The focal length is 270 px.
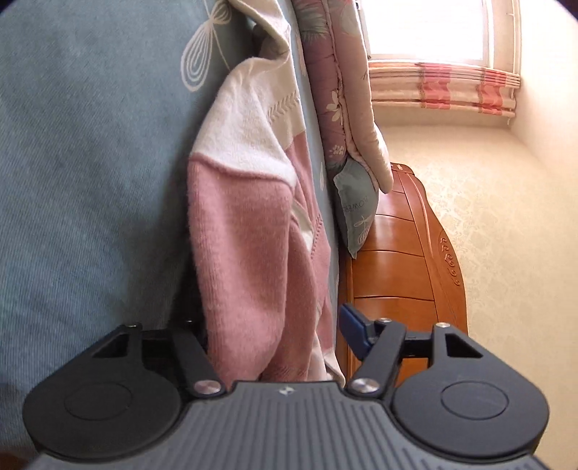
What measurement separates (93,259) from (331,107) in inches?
38.27

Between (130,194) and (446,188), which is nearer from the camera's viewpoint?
(130,194)

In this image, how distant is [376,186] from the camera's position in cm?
115.2

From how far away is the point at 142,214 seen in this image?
0.349 feet

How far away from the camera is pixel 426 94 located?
79.43 inches

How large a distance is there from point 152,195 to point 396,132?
271.9 centimetres

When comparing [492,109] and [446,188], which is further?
[492,109]

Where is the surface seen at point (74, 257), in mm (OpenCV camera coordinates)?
(-72, 5, 71)

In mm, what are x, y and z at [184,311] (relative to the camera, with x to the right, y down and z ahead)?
(-54, 36, 133)

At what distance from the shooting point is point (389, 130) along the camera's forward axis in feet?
7.784

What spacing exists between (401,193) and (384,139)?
98.2cm

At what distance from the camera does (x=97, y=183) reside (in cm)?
8.1

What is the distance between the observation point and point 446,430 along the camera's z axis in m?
0.039

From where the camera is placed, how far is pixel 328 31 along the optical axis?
0.684 meters

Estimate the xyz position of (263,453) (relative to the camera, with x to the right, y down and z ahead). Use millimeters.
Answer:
(-4, 39, 39)

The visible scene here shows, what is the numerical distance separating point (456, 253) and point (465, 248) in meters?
0.120

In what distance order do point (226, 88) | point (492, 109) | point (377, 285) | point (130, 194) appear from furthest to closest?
point (492, 109)
point (377, 285)
point (226, 88)
point (130, 194)

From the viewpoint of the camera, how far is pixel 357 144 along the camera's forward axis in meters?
1.026

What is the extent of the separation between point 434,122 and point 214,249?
296.2 centimetres

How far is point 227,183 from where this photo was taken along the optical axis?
0.128 m

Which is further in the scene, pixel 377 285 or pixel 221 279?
pixel 377 285

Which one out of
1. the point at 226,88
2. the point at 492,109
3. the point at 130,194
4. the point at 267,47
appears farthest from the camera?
the point at 492,109

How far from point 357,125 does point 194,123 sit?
960 millimetres
